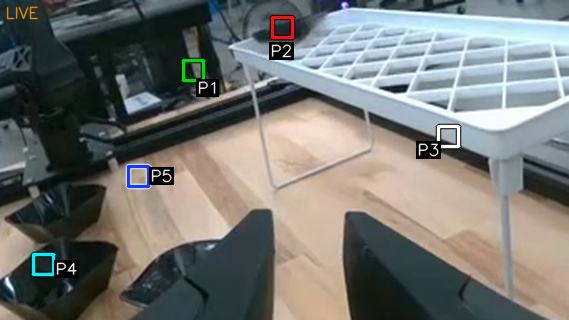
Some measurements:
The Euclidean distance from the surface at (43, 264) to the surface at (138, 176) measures 21.4 cm.
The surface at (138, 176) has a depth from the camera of 65.4 cm.
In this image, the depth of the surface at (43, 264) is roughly 45.3 cm.
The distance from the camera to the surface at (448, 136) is 24.4 cm.
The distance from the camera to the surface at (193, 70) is 128.9 cm.
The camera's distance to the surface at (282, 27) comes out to 50.1 cm.
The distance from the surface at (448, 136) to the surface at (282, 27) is 29.1 cm.
